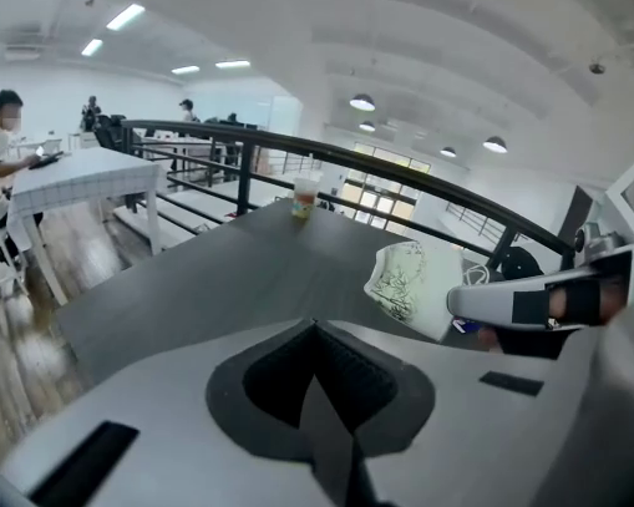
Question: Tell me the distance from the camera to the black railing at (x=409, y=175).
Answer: ~702 millimetres

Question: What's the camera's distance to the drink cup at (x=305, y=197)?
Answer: ~594 millimetres

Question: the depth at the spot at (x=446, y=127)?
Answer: ~4411 millimetres

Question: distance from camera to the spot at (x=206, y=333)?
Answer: ~216 millimetres

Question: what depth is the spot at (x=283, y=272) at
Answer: ~368 millimetres

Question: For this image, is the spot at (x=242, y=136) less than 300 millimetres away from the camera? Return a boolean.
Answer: false

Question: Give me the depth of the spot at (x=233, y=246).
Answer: ~391 millimetres

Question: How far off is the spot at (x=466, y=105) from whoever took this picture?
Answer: ~3192 millimetres

